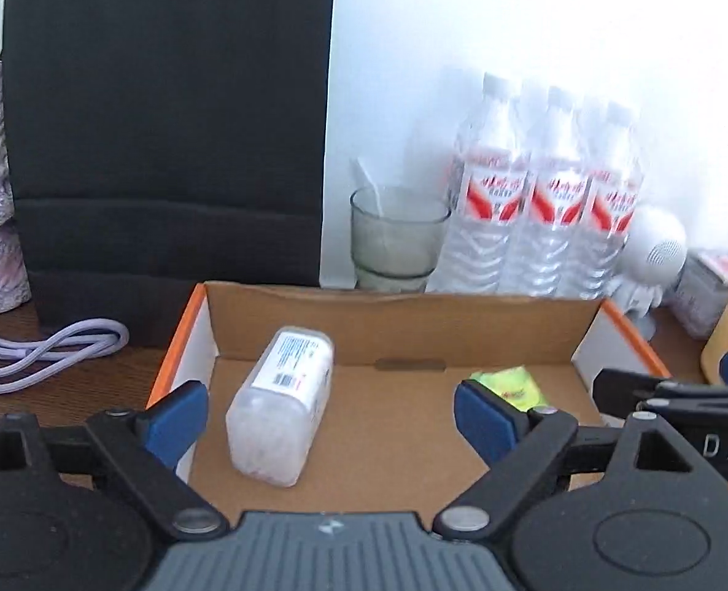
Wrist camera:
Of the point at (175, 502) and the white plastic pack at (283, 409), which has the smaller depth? The point at (175, 502)
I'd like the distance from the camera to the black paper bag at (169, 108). ~26.4 centimeters
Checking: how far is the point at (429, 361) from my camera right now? ~37.1 centimeters
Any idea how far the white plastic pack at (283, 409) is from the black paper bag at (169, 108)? ~20.4 centimeters
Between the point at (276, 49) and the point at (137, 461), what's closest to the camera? The point at (137, 461)
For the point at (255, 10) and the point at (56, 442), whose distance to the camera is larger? The point at (255, 10)
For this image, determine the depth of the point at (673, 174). ~41.8 centimeters
